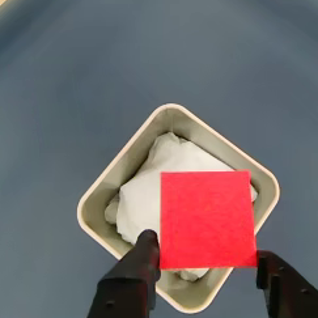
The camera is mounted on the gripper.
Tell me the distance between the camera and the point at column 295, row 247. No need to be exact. 30 centimeters
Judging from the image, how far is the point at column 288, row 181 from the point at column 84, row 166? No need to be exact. 11 centimeters
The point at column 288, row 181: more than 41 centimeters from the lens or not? No
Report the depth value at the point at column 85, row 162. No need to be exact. 31 centimeters
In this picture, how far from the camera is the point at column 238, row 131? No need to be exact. 32 centimeters
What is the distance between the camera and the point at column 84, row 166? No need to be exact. 31 centimeters
